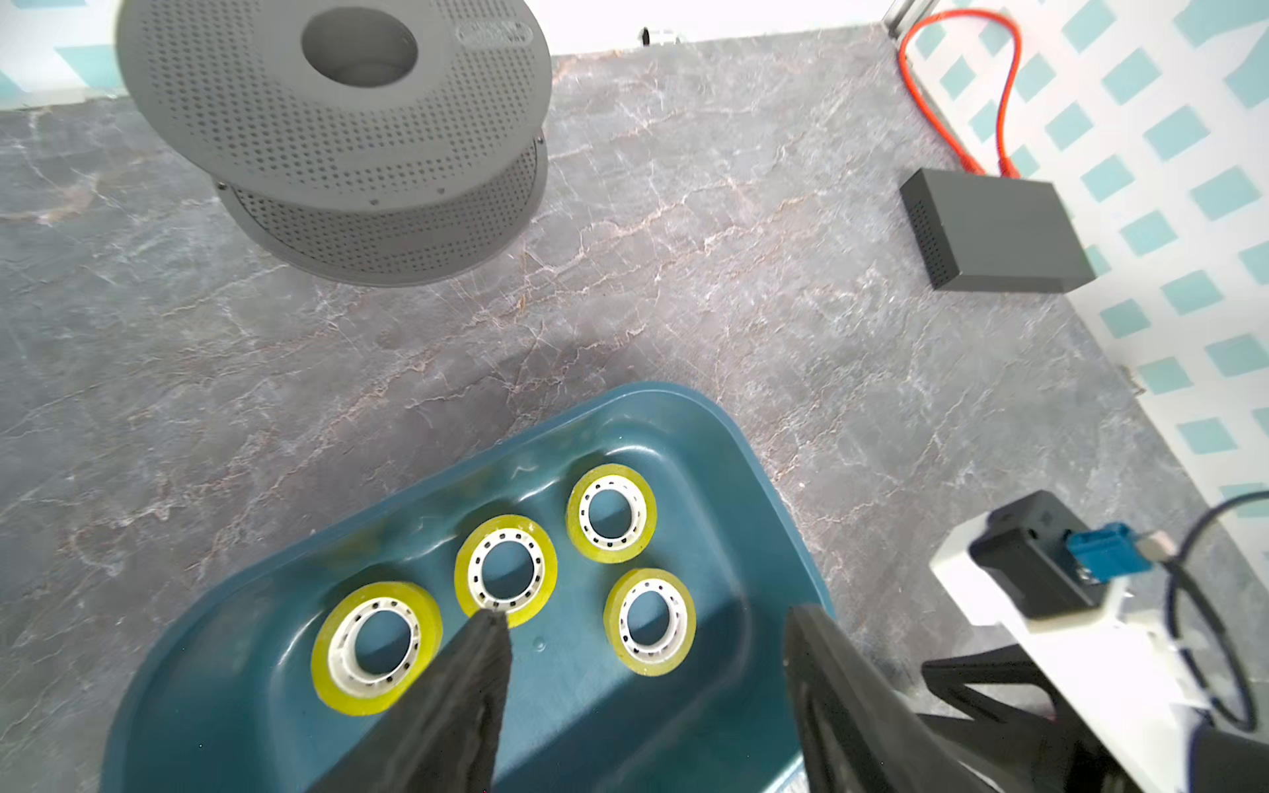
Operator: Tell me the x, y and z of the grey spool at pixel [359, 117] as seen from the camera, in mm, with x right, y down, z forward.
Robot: (-139, -123, 219)
